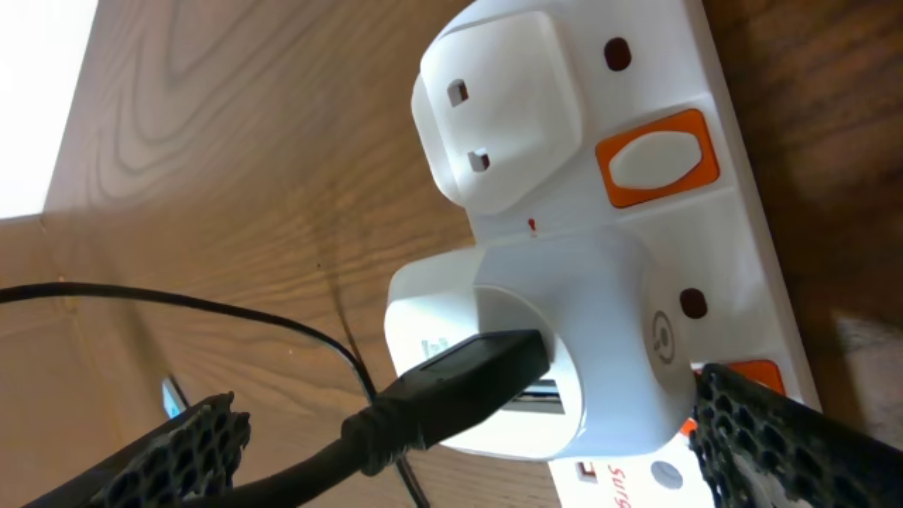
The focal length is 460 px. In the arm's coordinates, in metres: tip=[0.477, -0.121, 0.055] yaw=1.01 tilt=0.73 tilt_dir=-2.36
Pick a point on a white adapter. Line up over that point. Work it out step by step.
White adapter: pixel (566, 325)
Spot straight below the gripper: (587, 319)
Gap right in the image ≈ 0.022 m, after correcting for the viewing angle (in raw pixels, the point is left of the landing spot)
Gap up in the image ≈ 0.025 m
Image right, in the arm's axes = (cos(yaw), sin(yaw)) = (cos(1.01), sin(1.01)) = (0.532, 0.847)
Image up, in the arm's axes = (-sin(yaw), cos(yaw)) = (-0.847, 0.532)
Move = gap right × image right + gap up × image up = 0.022 × (0.532, 0.847) + 0.025 × (-0.847, 0.532) = (-0.009, 0.032) m
Goal = tip + move = (0.477, -0.121) + (-0.009, 0.032) = (0.468, -0.089) m
Distance to move = √((-0.009)² + 0.032²) = 0.033 m
Already lined up (within 0.02 m)? 0.033 ≥ 0.02, so no
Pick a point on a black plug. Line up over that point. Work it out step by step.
Black plug: pixel (452, 381)
Spot straight below the gripper: (587, 319)
Gap right in the image ≈ 0.015 m, after correcting for the viewing angle (in raw pixels, the point is left of the landing spot)
Gap up in the image ≈ 0.023 m, after correcting for the viewing angle (in raw pixels, the point is below the landing spot)
Image right, in the arm's axes = (cos(yaw), sin(yaw)) = (cos(1.01), sin(1.01)) = (0.532, 0.847)
Image up, in the arm's axes = (-sin(yaw), cos(yaw)) = (-0.847, 0.532)
Move = gap right × image right + gap up × image up = 0.015 × (0.532, 0.847) + 0.023 × (-0.847, 0.532) = (-0.012, 0.025) m
Goal = tip + move = (0.477, -0.121) + (-0.012, 0.025) = (0.465, -0.096) m
Distance to move = √((-0.012)² + 0.025²) = 0.028 m
Already lined up (within 0.02 m)? 0.028 ≥ 0.02, so no
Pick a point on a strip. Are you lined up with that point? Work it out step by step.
Strip: pixel (734, 242)
Spot straight below the gripper: (587, 319)
Gap right in the image ≈ 0.039 m
Gap up in the image ≈ 0.036 m
Image right, in the arm's axes = (cos(yaw), sin(yaw)) = (cos(1.01), sin(1.01)) = (0.532, 0.847)
Image up, in the arm's axes = (-sin(yaw), cos(yaw)) = (-0.847, 0.532)
Move = gap right × image right + gap up × image up = 0.039 × (0.532, 0.847) + 0.036 × (-0.847, 0.532) = (-0.010, 0.052) m
Goal = tip + move = (0.477, -0.121) + (-0.010, 0.052) = (0.467, -0.069) m
Distance to move = √((-0.010)² + 0.052²) = 0.053 m
Lined up (within 0.02 m)? 0.053 ≥ 0.02, so no
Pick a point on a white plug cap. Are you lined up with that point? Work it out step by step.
White plug cap: pixel (493, 105)
Spot straight below the gripper: (587, 319)
Gap right in the image ≈ -0.015 m
Gap up in the image ≈ 0.064 m
Image right, in the arm's axes = (cos(yaw), sin(yaw)) = (cos(1.01), sin(1.01)) = (0.532, 0.847)
Image up, in the arm's axes = (-sin(yaw), cos(yaw)) = (-0.847, 0.532)
Move = gap right × image right + gap up × image up = -0.015 × (0.532, 0.847) + 0.064 × (-0.847, 0.532) = (-0.062, 0.021) m
Goal = tip + move = (0.477, -0.121) + (-0.062, 0.021) = (0.415, -0.100) m
Distance to move = √((-0.062)² + 0.021²) = 0.065 m
Lined up (within 0.02 m)? 0.065 ≥ 0.02, so no
